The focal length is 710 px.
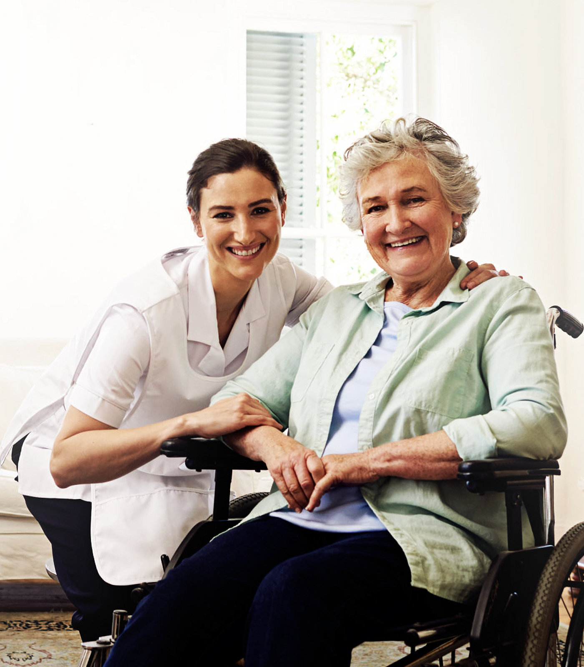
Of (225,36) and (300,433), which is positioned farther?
(225,36)

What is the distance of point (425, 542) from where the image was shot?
121 cm

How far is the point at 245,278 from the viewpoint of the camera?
167cm

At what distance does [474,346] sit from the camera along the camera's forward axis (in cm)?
136

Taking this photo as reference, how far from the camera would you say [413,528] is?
4.07 feet

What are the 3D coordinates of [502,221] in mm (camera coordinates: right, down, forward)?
(1042, -555, 3527)

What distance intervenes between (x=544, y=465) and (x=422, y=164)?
0.67m

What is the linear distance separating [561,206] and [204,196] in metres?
2.40

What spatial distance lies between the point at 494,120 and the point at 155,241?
5.83 feet

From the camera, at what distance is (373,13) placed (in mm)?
3693

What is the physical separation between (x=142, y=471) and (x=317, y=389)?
18.8 inches

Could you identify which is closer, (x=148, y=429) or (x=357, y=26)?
(x=148, y=429)

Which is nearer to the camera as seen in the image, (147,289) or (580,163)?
(147,289)

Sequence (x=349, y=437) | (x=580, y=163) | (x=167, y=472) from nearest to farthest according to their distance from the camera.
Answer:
(x=349, y=437) < (x=167, y=472) < (x=580, y=163)

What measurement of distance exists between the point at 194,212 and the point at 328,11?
2.37 metres

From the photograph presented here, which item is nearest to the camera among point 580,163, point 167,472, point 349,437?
point 349,437

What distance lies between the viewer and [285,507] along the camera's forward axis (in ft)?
4.61

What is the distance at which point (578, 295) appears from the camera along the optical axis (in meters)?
3.36

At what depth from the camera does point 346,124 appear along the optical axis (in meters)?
3.71

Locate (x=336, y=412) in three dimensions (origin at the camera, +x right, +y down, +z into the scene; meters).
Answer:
(0.09, 0.16, 1.44)

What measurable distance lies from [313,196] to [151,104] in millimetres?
924

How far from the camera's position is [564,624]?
2.43m

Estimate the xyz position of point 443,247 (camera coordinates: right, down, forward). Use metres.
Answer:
(0.32, -0.18, 1.52)
